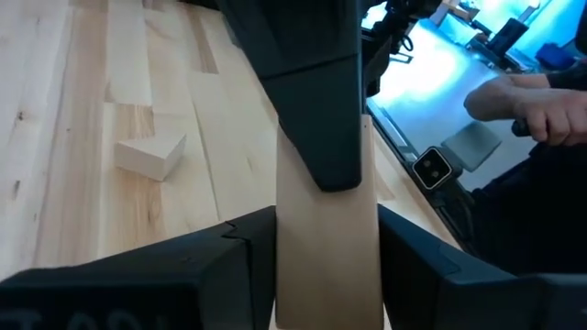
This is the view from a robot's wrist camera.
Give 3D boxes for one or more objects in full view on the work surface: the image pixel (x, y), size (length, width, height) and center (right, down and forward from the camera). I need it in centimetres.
- triangular wooden block: [154, 158], [4.6, 3.7, 3.0], [-12.4, -1.0, 26.0] cm

